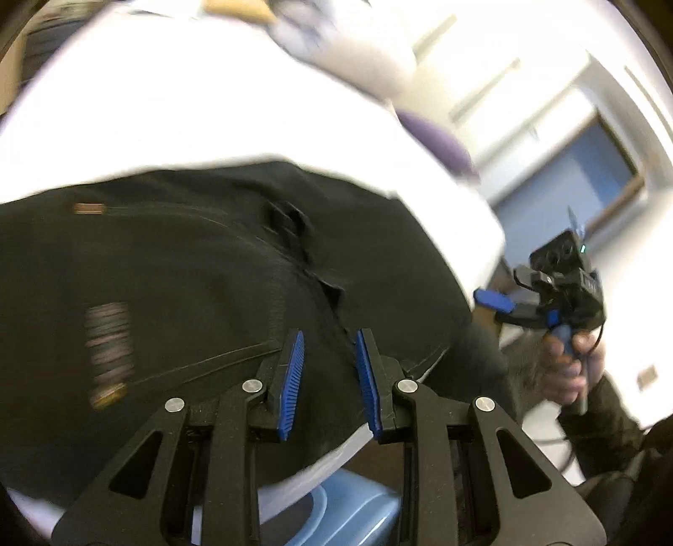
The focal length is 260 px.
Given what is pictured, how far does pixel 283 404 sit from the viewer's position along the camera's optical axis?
0.069 meters

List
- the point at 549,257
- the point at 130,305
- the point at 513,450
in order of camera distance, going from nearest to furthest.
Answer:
the point at 513,450, the point at 130,305, the point at 549,257

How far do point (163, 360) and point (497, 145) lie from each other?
299.9 centimetres

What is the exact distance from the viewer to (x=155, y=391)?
92 mm

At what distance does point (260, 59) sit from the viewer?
49.0 centimetres

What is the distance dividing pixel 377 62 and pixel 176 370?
1.252 metres

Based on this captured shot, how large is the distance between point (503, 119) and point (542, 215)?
1.161 metres

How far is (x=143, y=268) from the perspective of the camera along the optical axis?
119 mm

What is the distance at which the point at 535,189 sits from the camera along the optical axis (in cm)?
212.5

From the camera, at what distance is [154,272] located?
0.122 meters

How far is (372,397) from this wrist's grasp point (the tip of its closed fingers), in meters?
0.060

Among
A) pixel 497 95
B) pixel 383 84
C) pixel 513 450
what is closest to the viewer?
pixel 513 450

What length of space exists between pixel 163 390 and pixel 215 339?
0.040 metres

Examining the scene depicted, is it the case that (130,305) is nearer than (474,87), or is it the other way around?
(130,305)

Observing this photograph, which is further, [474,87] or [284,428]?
[474,87]

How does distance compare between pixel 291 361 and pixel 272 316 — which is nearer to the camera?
pixel 291 361

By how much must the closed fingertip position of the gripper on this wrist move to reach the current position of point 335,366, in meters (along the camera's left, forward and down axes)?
(-0.004, 0.036, 0.027)

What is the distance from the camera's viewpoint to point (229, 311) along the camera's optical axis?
0.137m

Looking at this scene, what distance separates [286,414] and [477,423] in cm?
5.5

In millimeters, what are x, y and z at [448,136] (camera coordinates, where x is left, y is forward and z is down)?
(-502, 909, -586)

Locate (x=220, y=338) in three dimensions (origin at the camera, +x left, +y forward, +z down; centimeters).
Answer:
(5.8, 12.6, 3.4)

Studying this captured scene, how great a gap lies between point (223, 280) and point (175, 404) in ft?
0.303

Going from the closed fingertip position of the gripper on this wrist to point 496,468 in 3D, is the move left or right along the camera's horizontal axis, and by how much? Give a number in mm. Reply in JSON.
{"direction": "right", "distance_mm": 39}

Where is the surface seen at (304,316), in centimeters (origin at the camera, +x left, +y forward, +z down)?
(1.7, 17.2, 2.8)

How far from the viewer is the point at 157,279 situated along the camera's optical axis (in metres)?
0.121

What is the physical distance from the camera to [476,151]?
2.174 meters

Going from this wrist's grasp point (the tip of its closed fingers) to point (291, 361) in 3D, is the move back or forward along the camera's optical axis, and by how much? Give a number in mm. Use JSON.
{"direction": "back", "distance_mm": 41}
